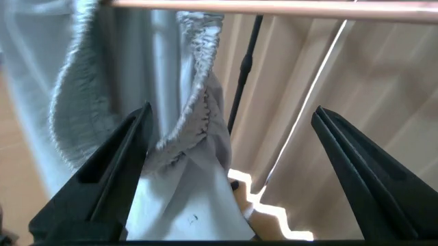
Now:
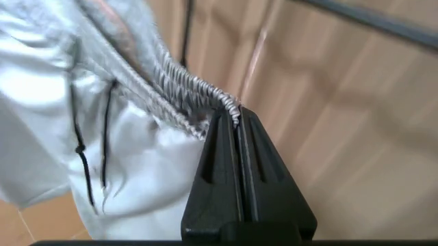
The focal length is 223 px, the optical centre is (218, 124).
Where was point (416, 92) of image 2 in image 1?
out of view
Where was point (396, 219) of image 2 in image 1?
out of view
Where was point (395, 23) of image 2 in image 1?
out of view
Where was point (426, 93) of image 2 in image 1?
out of view
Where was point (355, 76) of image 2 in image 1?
out of view
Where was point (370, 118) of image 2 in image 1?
out of view
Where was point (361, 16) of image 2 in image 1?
out of view
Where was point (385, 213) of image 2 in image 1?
out of view
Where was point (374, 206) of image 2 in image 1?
out of view
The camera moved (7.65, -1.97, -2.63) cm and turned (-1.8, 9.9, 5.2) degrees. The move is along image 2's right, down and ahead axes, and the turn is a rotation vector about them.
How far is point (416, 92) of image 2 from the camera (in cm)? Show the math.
Same point in image 1: out of view, so can't triangulate
Estimated depth ~ 48.1 cm
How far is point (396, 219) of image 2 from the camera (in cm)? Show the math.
Same point in image 1: out of view, so can't triangulate
Estimated depth ~ 65.4 cm
